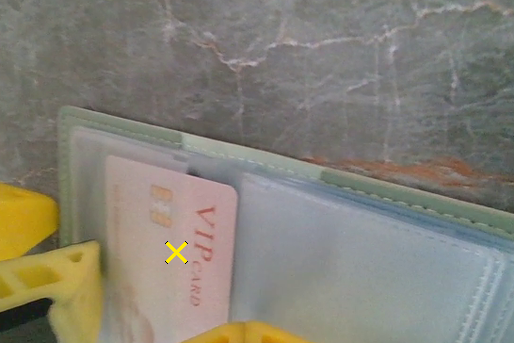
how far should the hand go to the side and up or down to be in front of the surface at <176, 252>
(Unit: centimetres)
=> left: 2.0 cm; up: 1.3 cm
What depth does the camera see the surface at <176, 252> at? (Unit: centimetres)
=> around 10.6 cm
